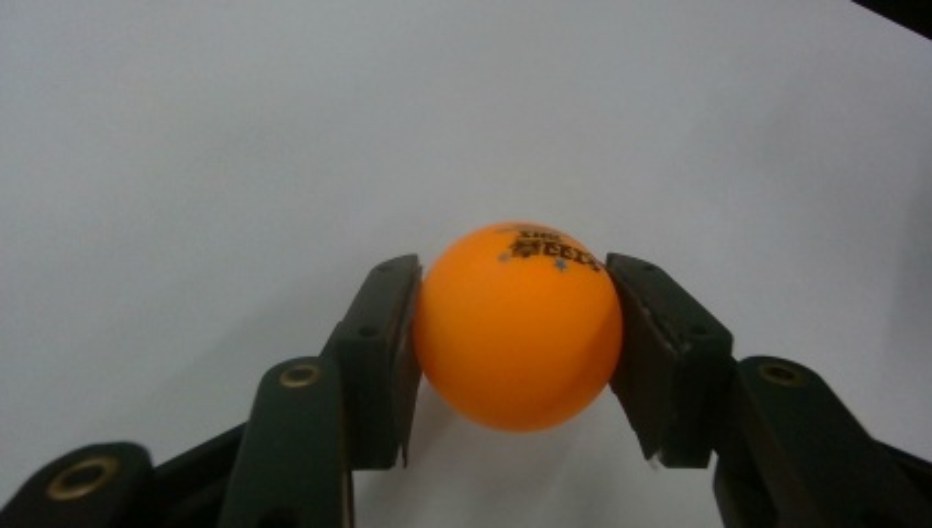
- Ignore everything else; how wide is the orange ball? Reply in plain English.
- 3.3 centimeters, roughly.
